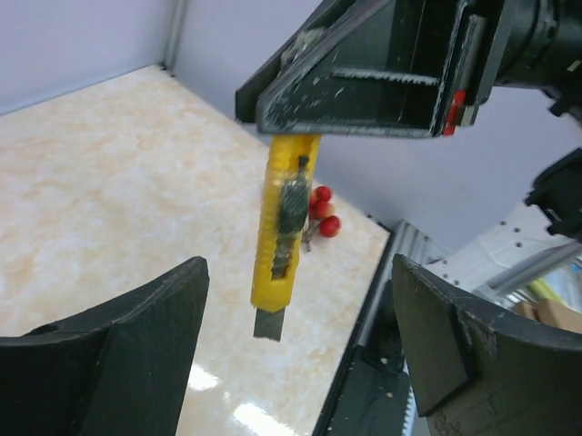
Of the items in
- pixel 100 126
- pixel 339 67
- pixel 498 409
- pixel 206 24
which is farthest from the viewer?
pixel 206 24

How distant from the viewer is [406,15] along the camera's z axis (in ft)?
0.46

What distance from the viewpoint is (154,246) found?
0.57 meters

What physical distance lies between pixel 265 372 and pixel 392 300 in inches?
11.99

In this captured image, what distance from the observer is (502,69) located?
0.584ft

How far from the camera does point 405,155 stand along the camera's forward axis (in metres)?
0.81

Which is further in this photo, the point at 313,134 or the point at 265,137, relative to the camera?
the point at 265,137

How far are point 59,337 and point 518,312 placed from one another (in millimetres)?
984

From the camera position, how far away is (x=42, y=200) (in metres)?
0.54

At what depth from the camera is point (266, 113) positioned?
4.95 inches

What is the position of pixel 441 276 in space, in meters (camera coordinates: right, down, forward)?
(0.218, 0.087, 0.530)

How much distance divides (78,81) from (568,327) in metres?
1.17

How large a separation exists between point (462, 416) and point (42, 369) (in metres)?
0.09

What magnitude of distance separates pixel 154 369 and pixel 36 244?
1.689 feet

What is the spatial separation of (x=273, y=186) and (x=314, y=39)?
60 mm

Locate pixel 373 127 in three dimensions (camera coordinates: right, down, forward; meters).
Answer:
(0.032, -0.038, 0.147)

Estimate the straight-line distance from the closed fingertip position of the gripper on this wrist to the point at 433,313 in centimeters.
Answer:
6.2

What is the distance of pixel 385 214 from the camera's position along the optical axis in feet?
3.01

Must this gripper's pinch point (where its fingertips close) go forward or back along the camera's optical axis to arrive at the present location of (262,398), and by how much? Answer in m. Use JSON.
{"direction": "forward", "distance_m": 0.350}

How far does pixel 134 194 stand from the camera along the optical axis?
0.61 m

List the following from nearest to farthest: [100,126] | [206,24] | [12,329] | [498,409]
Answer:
[498,409] < [12,329] < [100,126] < [206,24]

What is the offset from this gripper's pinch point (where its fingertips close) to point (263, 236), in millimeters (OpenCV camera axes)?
(-15, -11, 7)

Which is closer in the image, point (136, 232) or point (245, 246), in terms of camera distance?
point (136, 232)

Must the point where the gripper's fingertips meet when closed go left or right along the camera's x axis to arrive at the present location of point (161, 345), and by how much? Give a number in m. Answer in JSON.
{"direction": "left", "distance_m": 0.039}

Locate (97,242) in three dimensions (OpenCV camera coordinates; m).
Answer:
(-0.299, 0.037, 0.533)

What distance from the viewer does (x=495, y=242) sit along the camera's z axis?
1.558 ft
